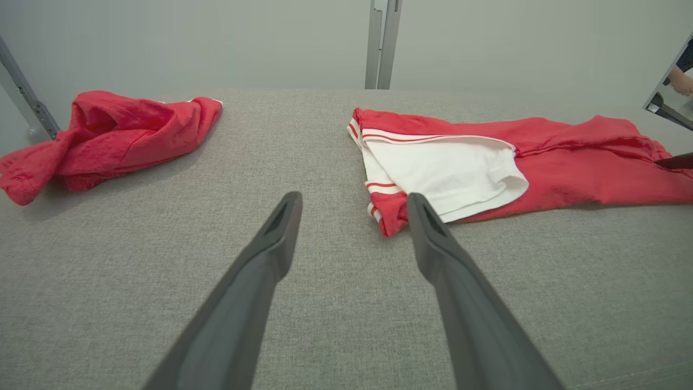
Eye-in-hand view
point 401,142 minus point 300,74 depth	-0.474 m
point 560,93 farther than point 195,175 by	0.581 m
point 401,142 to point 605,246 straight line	0.209 m
